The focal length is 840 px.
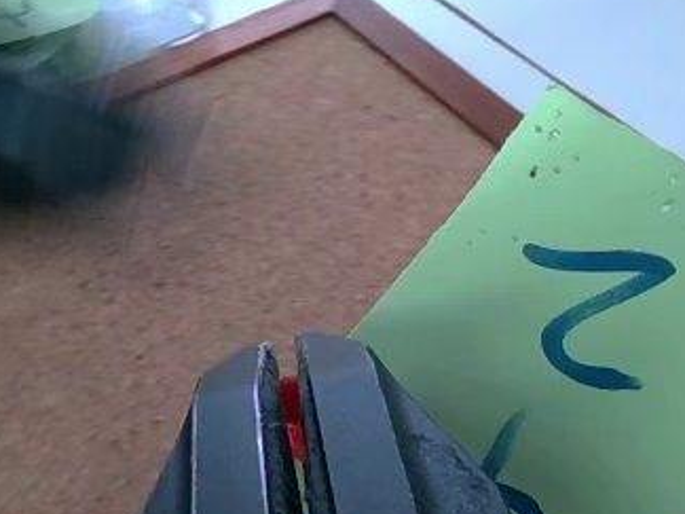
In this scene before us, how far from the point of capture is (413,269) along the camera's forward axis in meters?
0.126

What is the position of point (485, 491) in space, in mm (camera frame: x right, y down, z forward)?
(12, 20, 70)

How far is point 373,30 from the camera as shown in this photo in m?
0.352

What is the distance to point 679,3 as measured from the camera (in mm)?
382

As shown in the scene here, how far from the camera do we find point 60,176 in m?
0.175

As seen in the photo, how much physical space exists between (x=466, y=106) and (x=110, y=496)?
0.628 ft

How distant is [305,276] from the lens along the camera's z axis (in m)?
0.262

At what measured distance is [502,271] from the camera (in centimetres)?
12.3

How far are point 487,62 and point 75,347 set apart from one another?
20.2 centimetres

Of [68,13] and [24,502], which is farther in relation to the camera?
[68,13]

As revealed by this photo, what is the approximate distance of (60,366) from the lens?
0.770 ft

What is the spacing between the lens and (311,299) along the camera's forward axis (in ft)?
0.840

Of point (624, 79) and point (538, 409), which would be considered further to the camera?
point (624, 79)

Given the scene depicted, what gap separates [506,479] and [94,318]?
0.170 m

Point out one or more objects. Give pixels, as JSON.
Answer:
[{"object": "red pushpin", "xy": [294, 419]}]

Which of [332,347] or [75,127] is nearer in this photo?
[332,347]

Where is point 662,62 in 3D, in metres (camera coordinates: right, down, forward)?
(0.122, -0.074, 0.353)

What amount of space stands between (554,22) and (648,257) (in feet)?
0.889
